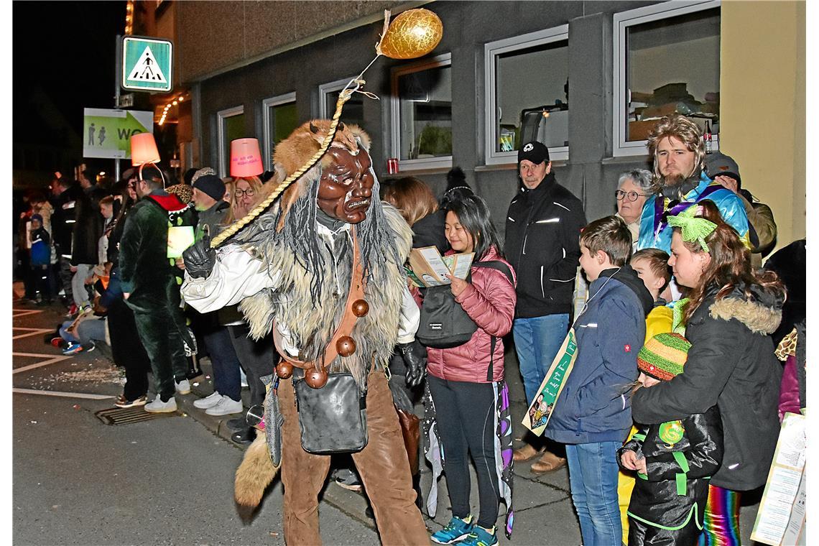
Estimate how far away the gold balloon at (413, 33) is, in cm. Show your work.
Edge pixels: (382, 34), (443, 34)
Actual size ≈ 26.6 cm
Apparent size = 443 - 382 = 61 px
Focal length ≈ 740 px
Distance from the camera = focal length × actual size / apparent size = 740 × 26.6 / 61 = 322.7 cm
